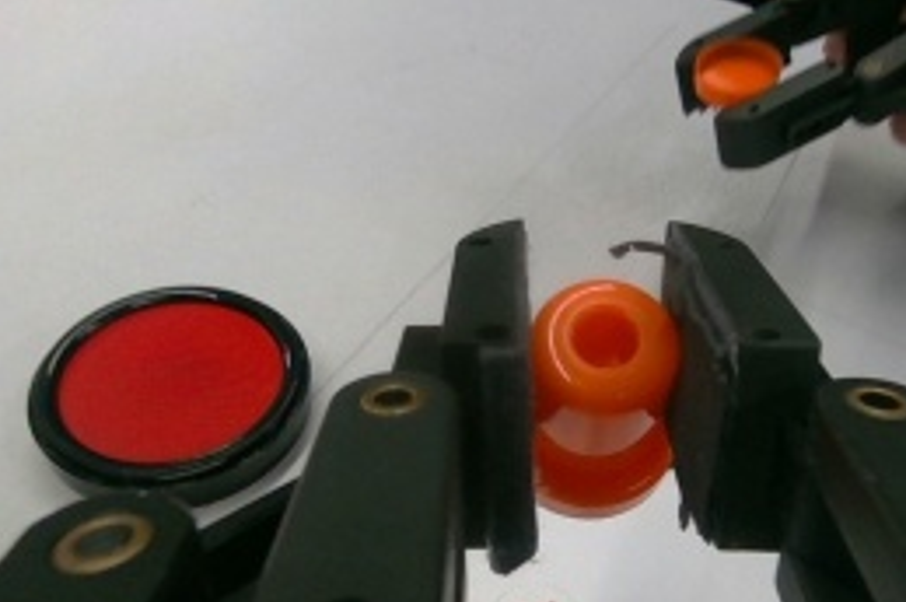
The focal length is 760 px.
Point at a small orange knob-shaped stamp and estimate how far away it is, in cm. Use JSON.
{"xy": [606, 348], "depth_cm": 9.9}
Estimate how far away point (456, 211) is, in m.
0.28
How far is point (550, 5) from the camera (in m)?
0.42
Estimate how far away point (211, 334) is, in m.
0.21
